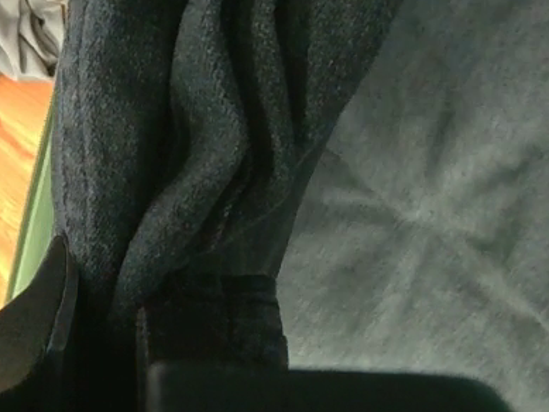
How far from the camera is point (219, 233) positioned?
0.366ft

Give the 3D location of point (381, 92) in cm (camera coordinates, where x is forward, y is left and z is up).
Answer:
(23.7, -3.8, 4.2)

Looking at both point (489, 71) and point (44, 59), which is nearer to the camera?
point (489, 71)

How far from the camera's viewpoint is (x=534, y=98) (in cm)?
20.2

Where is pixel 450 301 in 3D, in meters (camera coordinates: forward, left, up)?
(0.230, -0.059, -0.033)

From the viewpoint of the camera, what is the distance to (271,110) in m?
0.107

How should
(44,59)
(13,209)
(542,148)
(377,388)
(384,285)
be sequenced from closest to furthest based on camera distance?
1. (377,388)
2. (542,148)
3. (384,285)
4. (44,59)
5. (13,209)

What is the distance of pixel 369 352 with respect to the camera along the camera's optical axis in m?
0.258

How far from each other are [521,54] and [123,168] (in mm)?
146

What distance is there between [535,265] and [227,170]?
136mm

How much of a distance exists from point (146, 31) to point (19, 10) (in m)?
0.412

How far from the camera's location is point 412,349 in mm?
244

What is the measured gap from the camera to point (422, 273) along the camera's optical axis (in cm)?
23.6

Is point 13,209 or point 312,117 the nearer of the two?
point 312,117

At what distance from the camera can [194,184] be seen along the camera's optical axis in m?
0.105

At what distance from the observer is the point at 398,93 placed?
0.233 metres

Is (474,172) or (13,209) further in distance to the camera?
(13,209)

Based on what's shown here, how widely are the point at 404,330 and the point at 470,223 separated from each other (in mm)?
51

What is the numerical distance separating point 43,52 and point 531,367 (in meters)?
0.400

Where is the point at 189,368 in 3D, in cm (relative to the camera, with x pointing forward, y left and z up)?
(3.4, 0.5, -0.9)

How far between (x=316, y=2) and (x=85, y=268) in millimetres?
62

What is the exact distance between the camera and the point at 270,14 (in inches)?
4.08

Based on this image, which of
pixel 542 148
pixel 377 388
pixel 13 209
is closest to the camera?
pixel 377 388
